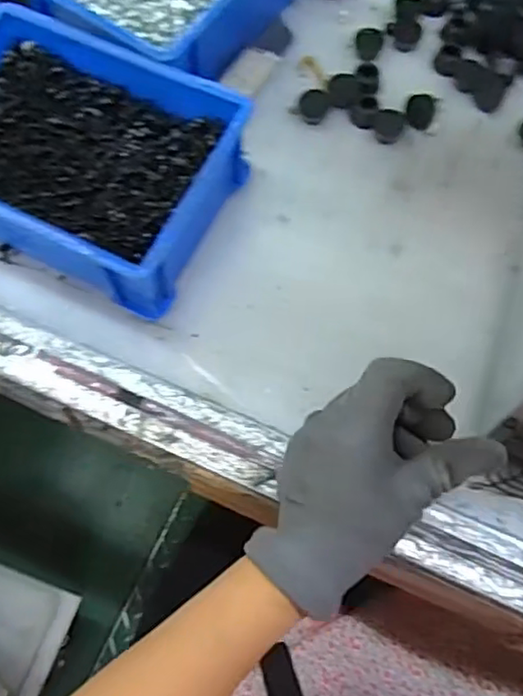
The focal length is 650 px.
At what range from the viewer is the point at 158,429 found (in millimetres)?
399

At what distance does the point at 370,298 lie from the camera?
0.44 meters

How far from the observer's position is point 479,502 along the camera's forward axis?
0.38m

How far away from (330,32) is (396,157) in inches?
5.07

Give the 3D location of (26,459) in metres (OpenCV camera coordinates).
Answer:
(-0.545, 0.262, 1.491)

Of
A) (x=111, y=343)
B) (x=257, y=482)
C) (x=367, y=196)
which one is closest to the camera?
(x=257, y=482)

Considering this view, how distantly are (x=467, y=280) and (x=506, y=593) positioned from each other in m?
0.20

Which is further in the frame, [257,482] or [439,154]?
[439,154]

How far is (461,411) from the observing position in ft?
1.30

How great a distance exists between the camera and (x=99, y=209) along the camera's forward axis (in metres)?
0.41

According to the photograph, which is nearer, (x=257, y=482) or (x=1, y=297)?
(x=257, y=482)

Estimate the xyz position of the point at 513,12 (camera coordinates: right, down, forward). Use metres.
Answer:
(0.184, -0.243, 0.495)

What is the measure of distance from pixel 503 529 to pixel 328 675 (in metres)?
0.18

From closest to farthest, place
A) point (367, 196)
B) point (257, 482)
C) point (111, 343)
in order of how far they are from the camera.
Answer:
point (257, 482), point (111, 343), point (367, 196)

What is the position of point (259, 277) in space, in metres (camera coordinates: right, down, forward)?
(-0.001, -0.046, 0.442)

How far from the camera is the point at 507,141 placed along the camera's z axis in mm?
475

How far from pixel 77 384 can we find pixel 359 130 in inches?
10.72

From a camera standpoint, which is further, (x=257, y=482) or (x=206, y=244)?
(x=206, y=244)

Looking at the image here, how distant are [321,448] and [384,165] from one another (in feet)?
0.80

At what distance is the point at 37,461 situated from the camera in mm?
1507

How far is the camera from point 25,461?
1492 mm

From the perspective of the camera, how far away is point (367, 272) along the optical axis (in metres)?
0.45

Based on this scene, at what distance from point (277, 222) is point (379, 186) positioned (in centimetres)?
7.9
